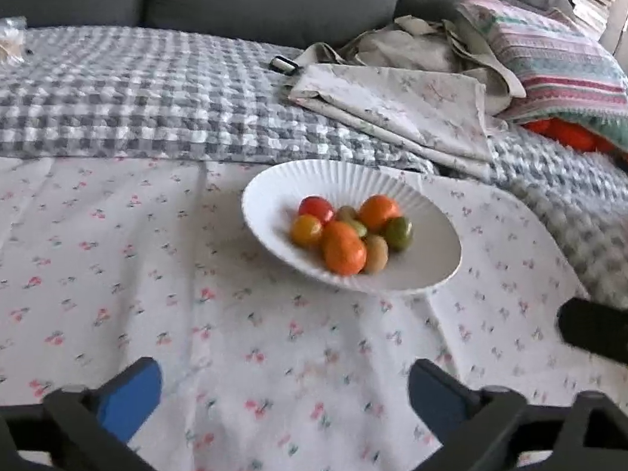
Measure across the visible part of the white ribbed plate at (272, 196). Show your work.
True span ≈ 21.1 cm
Opposite edges: (242, 199), (461, 254)
Apparent span = √((461 − 242)² + (254 − 199)²) = 226 px
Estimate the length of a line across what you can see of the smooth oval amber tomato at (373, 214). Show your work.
True span ≈ 3.7 cm
Opposite edges: (363, 223), (392, 200)
Apparent span = √((392 − 363)² + (223 − 200)²) = 37 px
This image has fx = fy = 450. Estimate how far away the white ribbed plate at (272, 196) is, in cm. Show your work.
Depth = focal length × true span ÷ apparent span = 450 × 21.1 ÷ 226 = 42.0 cm
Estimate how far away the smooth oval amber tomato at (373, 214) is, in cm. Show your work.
Depth = focal length × true span ÷ apparent span = 450 × 3.7 ÷ 37 = 45.0 cm
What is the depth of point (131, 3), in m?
0.853
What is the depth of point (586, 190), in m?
0.627
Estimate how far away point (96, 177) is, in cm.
46.8
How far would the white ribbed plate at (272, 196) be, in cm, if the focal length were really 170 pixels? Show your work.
Depth = focal length × true span ÷ apparent span = 170 × 21.1 ÷ 226 = 15.9 cm
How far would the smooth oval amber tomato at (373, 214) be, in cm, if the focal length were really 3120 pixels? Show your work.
Depth = focal length × true span ÷ apparent span = 3120 × 3.7 ÷ 37 = 312.0 cm
